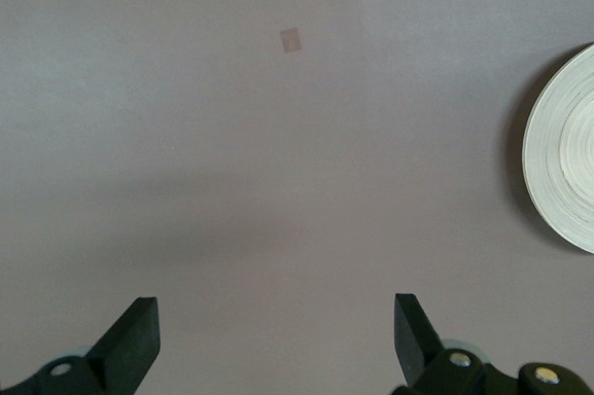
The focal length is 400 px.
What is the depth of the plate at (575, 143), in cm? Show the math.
Physical size ≈ 24.8 cm
Opposite edges: (575, 56), (575, 245)
Size in the image = 245 − 56 = 189 px
Depth = focal length × physical size / size in the image = 400 × 24.8 / 189 = 52.5 cm
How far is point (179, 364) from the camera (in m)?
0.602
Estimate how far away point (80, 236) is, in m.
0.578
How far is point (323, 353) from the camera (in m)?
0.594
